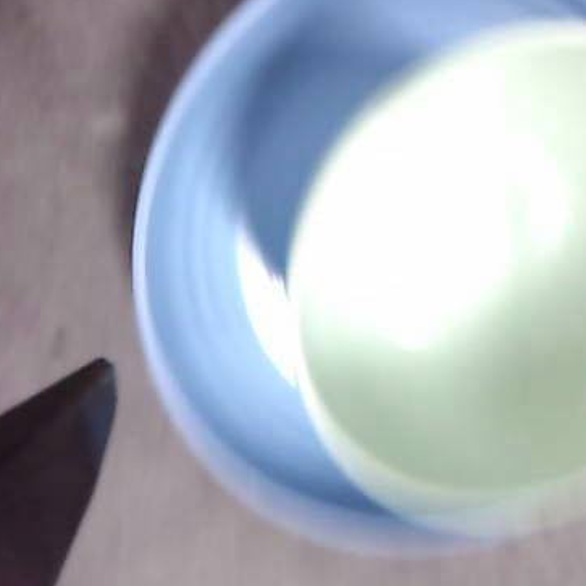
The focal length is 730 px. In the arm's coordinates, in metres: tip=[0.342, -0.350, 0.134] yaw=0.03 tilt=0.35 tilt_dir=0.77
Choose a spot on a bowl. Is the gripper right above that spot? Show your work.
Bowl: pixel (528, 280)
Going straight down, the gripper lands at: (300, 287)
Gap right in the image ≈ 0.089 m
Gap up in the image ≈ -0.014 m
Image right, in the arm's axes = (cos(yaw), sin(yaw)) = (cos(0.03), sin(0.03)) = (1.000, 0.030)
Image up, in the arm's axes = (-sin(yaw), cos(yaw)) = (-0.030, 1.000)
Move = gap right × image right + gap up × image up = 0.089 × (1.000, 0.030) + (-0.014) × (-0.030, 1.000) = (0.089, -0.011) m
New position = tip + move = (0.342, -0.350) + (0.089, -0.011) = (0.431, -0.361) m
Length of the move = √(0.089² + (-0.011)²) = 0.090 m
Lined up (within 0.02 m)? 0.090 ≥ 0.02, so no
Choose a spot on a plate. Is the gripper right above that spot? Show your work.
Plate: pixel (213, 280)
Going straight down, the gripper lands at: (300, 287)
Gap right in the image ≈ -0.019 m
Gap up in the image ≈ -0.005 m
Image right, in the arm's axes = (cos(yaw), sin(yaw)) = (cos(0.03), sin(0.03)) = (1.000, 0.030)
Image up, in the arm's axes = (-sin(yaw), cos(yaw)) = (-0.030, 1.000)
Move = gap right × image right + gap up × image up = -0.019 × (1.000, 0.030) + (-0.005) × (-0.030, 1.000) = (-0.019, -0.006) m
New position = tip + move = (0.342, -0.350) + (-0.019, -0.006) = (0.323, -0.356) m
Length of the move = √((-0.019)² + (-0.006)²) = 0.01992 m
Lined up (within 0.02 m)? 0.01992 < 0.02, so yes
